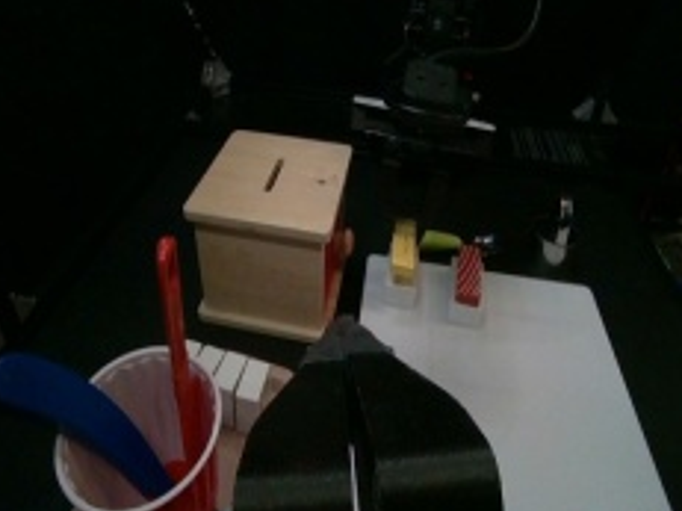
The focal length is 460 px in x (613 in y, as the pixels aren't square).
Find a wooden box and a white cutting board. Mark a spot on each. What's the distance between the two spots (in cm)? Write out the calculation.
Wooden box: pixel (273, 243), depth ≈ 45.9 cm
White cutting board: pixel (541, 379), depth ≈ 46.3 cm
Difference in the image plane ≈ 28.8 cm
Depth difference = 46.3 - 45.9 = 0.4 cm
Distance = sqrt(difference in the image plane^2 + depth difference^2) = sqrt(28.8^2 + 0.4^2) = 28.8 cm
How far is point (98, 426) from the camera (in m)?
0.29
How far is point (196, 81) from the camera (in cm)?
93.5
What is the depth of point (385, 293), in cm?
53.1
